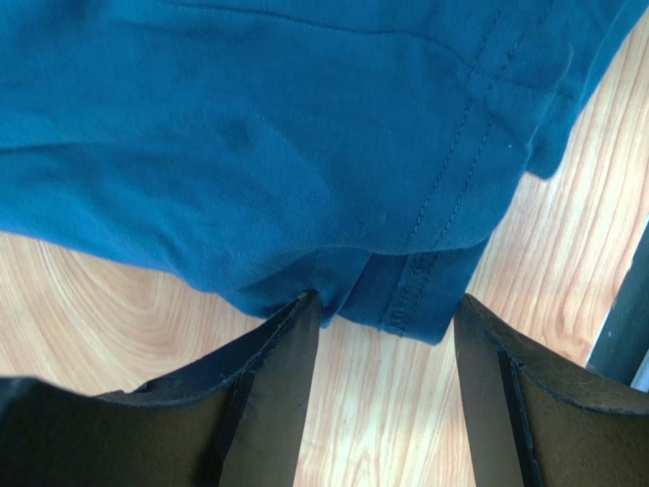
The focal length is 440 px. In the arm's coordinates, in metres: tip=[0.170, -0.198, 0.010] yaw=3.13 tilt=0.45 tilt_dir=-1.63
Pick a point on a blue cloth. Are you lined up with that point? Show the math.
Blue cloth: at (273, 147)
Going straight down, the gripper lands at: (387, 303)
Offset right in the picture ≈ -0.031 m
Offset up in the picture ≈ 0.054 m
Picture right, in the arm's axes = (cos(yaw), sin(yaw)) = (cos(3.13), sin(3.13)) = (-1.000, 0.012)
Picture up, in the arm's axes = (-sin(yaw), cos(yaw)) = (-0.012, -1.000)
Move = offset right · picture right + offset up · picture up = -0.031 · (-1.000, 0.012) + 0.054 · (-0.012, -1.000) = (0.030, -0.054) m
New position = tip + move = (0.170, -0.198) + (0.030, -0.054) = (0.200, -0.252) m
Length of the move = √(0.030² + (-0.054)²) = 0.062 m
Lined up (within 0.02 m)? 0.062 ≥ 0.02, so no
